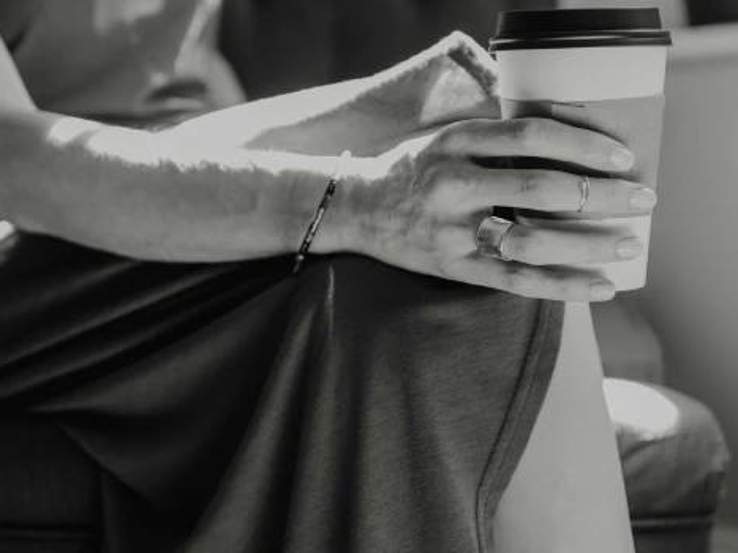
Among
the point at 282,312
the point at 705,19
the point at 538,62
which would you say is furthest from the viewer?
the point at 705,19

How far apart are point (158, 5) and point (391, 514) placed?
0.61 meters

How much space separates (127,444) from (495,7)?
0.97 meters

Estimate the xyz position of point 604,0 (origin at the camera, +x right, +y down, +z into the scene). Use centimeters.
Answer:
(37, -43, 172)

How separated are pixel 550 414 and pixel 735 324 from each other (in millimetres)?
849

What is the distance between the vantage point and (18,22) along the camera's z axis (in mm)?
1005

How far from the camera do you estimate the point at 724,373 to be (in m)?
1.47

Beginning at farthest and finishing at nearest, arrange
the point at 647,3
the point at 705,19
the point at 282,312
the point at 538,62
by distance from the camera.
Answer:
the point at 647,3 > the point at 705,19 > the point at 282,312 > the point at 538,62

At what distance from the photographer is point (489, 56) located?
77 cm

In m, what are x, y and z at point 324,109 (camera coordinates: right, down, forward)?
(-0.03, -0.12, 0.82)

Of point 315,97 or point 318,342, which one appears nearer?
point 318,342

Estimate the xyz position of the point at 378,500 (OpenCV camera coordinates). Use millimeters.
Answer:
(6, 131, 652)

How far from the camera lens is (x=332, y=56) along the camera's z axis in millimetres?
1561

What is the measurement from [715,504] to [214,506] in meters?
0.43

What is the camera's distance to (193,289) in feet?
2.52

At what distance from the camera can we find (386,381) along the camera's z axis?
66 centimetres

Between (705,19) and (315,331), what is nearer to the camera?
(315,331)

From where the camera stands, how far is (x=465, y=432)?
66 centimetres

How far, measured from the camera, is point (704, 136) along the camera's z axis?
1.48 metres

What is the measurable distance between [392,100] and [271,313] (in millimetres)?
183

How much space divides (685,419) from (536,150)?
1.27 ft

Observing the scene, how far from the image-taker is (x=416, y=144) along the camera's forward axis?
0.68m

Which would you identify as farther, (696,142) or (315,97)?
(696,142)
